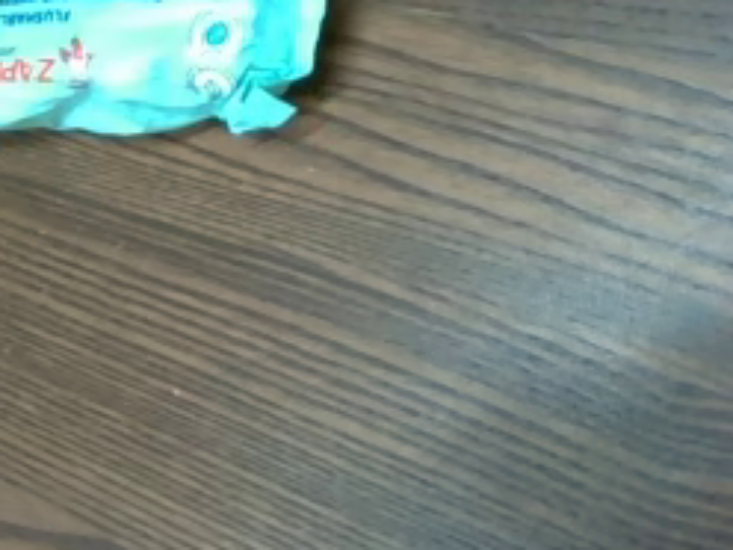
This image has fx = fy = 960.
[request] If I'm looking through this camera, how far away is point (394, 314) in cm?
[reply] about 25.0 cm
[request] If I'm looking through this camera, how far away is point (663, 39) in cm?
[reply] about 23.1 cm
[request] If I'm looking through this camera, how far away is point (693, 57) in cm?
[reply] about 22.9 cm
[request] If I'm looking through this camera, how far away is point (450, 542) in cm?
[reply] about 24.3 cm
